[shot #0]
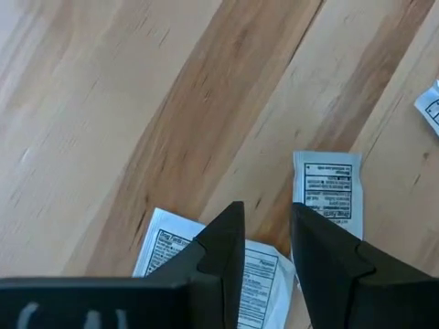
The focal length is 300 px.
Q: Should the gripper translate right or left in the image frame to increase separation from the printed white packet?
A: Left
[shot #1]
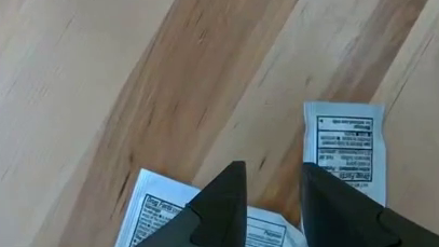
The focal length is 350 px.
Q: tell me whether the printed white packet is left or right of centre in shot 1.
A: Right
